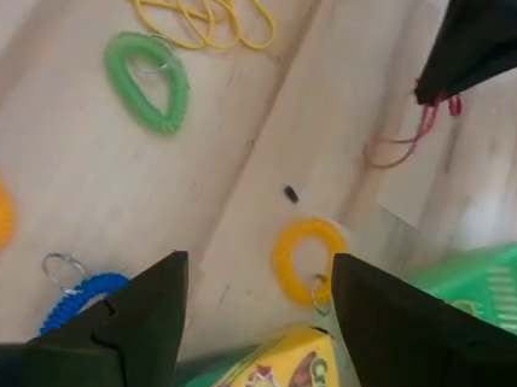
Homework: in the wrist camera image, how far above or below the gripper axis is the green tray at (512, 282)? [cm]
down: 9.3

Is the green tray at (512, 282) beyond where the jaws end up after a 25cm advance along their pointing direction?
no

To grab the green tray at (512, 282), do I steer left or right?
right

